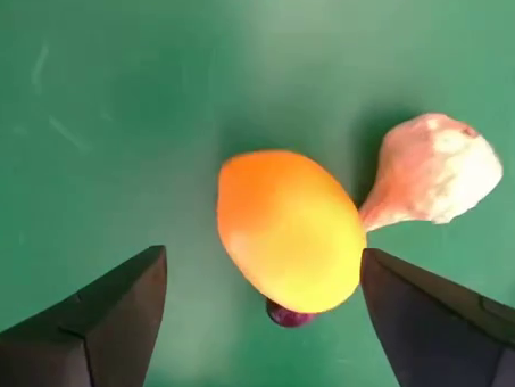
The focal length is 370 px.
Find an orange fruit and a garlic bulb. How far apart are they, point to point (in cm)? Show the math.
Orange fruit: pixel (290, 225), depth ≈ 11.9 cm
Garlic bulb: pixel (439, 167), depth ≈ 13.6 cm
Gap in the image plane ≈ 6.2 cm
Depth gap = 13.6 - 11.9 = 1.7 cm
Distance = sqrt(gap in the image plane^2 + depth gap^2) = sqrt(6.2^2 + 1.7^2) = 6.4 cm
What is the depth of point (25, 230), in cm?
17.1
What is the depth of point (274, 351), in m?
0.209
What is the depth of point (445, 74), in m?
0.153
